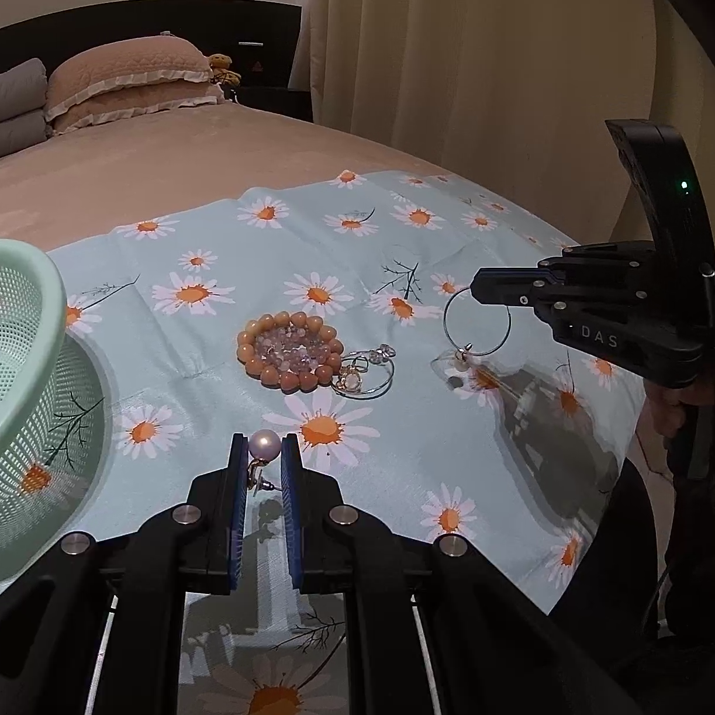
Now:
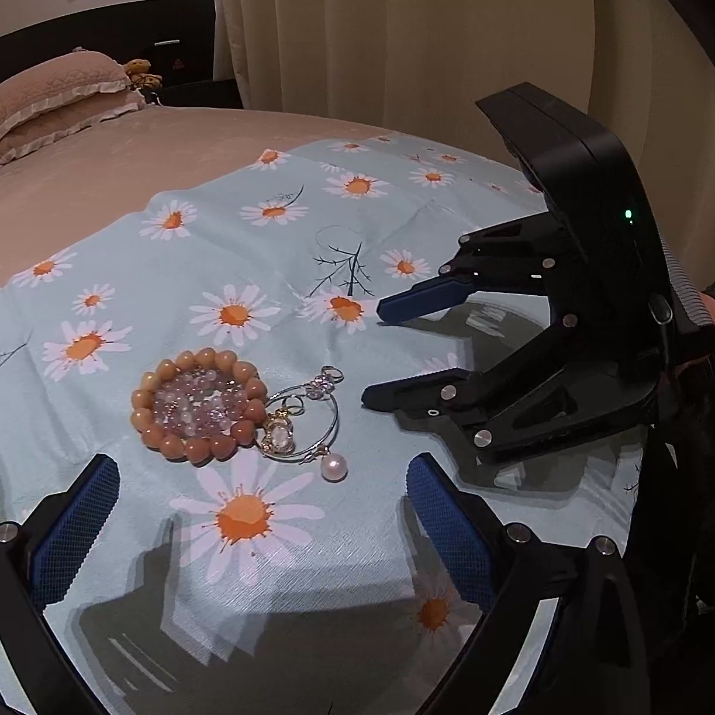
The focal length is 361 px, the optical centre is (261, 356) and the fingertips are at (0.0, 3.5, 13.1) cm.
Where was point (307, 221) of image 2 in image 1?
[377, 237]
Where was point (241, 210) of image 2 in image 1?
[324, 217]
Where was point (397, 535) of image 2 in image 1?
[429, 458]
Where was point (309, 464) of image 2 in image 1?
[370, 402]
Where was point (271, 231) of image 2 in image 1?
[349, 239]
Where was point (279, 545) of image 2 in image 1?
[347, 450]
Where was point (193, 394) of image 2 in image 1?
[285, 344]
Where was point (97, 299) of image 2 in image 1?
[201, 260]
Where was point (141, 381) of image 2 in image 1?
[246, 326]
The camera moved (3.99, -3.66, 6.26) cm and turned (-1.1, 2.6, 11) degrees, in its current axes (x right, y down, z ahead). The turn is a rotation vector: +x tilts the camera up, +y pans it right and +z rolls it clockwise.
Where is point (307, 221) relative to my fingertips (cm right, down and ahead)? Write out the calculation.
In image 1: (377, 237)
Lens distortion: too large to triangulate
Depth ~ 29.3 cm
Right of the camera ~ 3.9 cm
Down from the camera ~ -11.6 cm
Offset = (right, down, depth) - fingertips = (3.9, -11.6, 29.3) - (0.0, 3.5, 13.1) = (3.9, -15.1, 16.2) cm
Between the fingers? no
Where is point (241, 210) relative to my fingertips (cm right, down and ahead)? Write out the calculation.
In image 1: (324, 217)
Lens distortion: too large to triangulate
Depth ~ 31.5 cm
Right of the camera ~ -1.9 cm
Down from the camera ~ -13.5 cm
Offset = (right, down, depth) - fingertips = (-1.9, -13.5, 31.5) - (0.0, 3.5, 13.1) = (-1.9, -17.0, 18.4) cm
Between the fingers? no
